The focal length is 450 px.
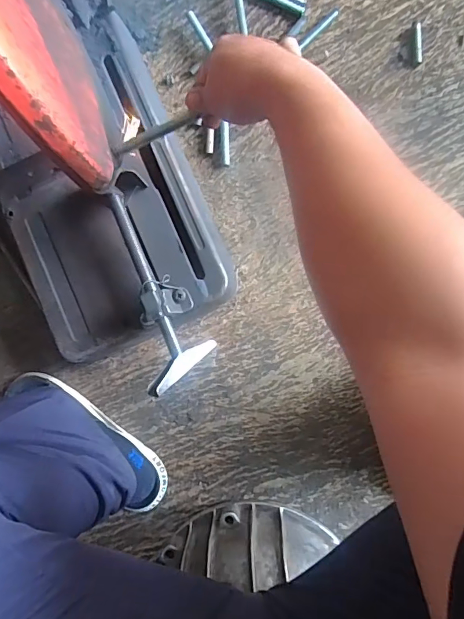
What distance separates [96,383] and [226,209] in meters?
0.32

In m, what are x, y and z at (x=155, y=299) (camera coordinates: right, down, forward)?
(-0.090, -0.011, 0.527)

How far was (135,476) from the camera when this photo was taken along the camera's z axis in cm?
57.3

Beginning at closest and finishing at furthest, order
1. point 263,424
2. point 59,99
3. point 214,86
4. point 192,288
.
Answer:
point 59,99 → point 214,86 → point 192,288 → point 263,424

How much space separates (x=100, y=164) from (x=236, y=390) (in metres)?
0.42

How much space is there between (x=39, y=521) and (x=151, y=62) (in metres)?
0.62

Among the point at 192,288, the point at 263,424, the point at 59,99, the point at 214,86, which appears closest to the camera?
the point at 59,99

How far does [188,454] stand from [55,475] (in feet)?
0.85

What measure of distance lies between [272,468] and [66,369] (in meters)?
0.34

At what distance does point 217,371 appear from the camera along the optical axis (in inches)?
25.49

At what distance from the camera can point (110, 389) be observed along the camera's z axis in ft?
2.19

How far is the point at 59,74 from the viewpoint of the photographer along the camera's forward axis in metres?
0.28

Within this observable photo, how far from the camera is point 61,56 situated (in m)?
0.29

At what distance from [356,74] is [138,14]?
0.33 metres

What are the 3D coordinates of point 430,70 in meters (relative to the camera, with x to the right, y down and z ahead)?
(0.271, -0.326, 0.609)

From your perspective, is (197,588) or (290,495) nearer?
(197,588)

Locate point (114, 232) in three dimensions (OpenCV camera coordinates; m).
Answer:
(-0.157, -0.102, 0.595)

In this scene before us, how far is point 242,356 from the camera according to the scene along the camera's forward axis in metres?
0.65

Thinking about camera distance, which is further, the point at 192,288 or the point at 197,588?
the point at 192,288

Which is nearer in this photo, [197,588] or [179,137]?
[197,588]

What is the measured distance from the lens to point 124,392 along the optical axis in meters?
0.67

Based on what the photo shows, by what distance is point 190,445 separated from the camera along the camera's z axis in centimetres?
65.6

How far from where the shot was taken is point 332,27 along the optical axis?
2.057ft
